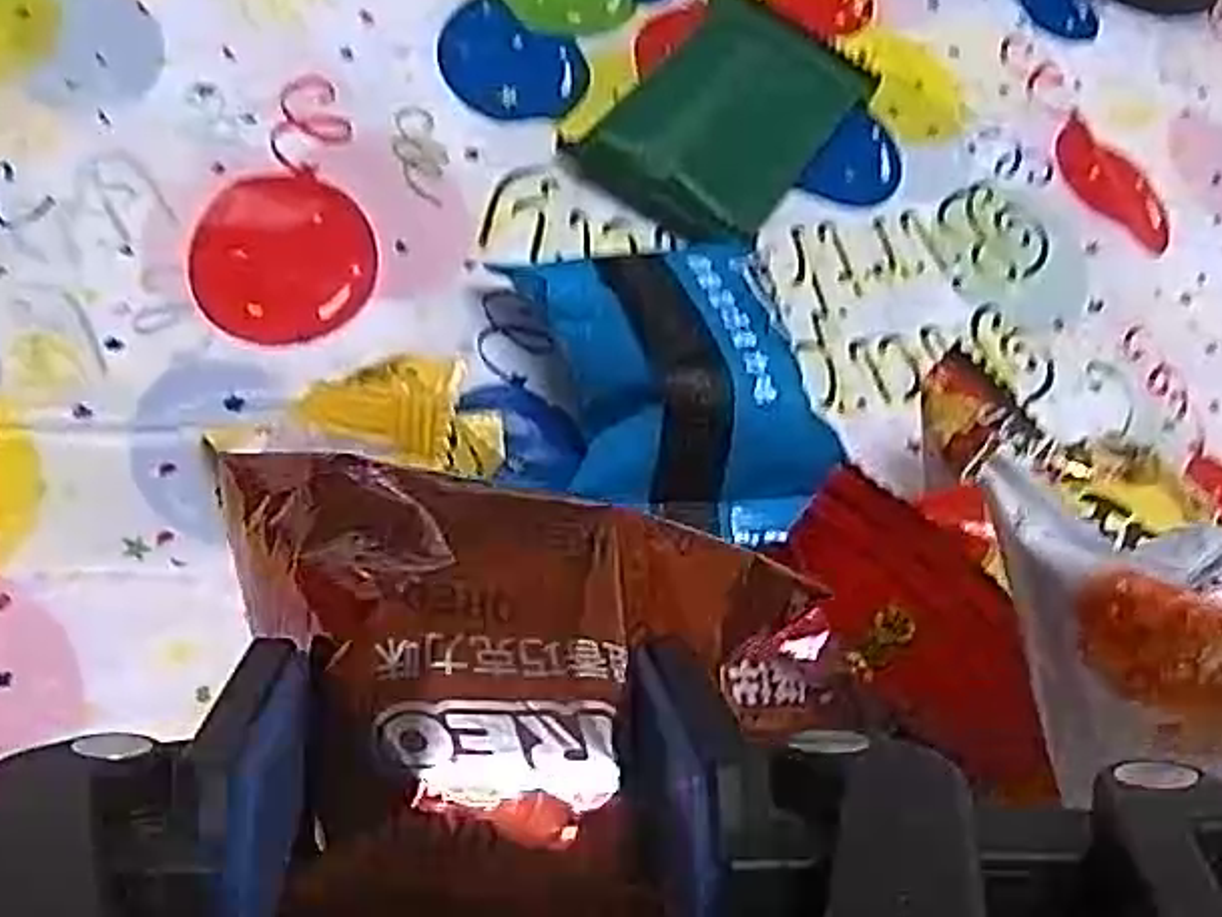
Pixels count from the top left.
Vertically in the frame, which direction is the shiny brown Oreo packet at [486, 582] from the small yellow packet at [384, 412]: down or up?

down

Would you say the green packet at [727, 133] is farther from the viewer than the shiny brown Oreo packet at [486, 582], or closer to the viewer?

farther

The white snack packet at [1208, 643] is fixed in place; which horizontal direction should the green packet at [727, 133] be shifted to reach it?

right

If the robot picked up the small yellow packet at [384, 412], would it need to carry it left or right to reach the green packet at [727, 133]?

right

If the blue packet at [663, 386] were pushed to the white snack packet at [1208, 643], would it move closer to the viewer or farther from the viewer?

closer

If the robot picked up the small yellow packet at [384, 412] and set it down at the shiny brown Oreo packet at [486, 582], would the object move farther from the camera or closer to the camera?

closer

Is the green packet at [727, 133] narrow enough for a parallel gripper with a 0.1 metres stroke? Write 1 for yes and 0 for no.

1

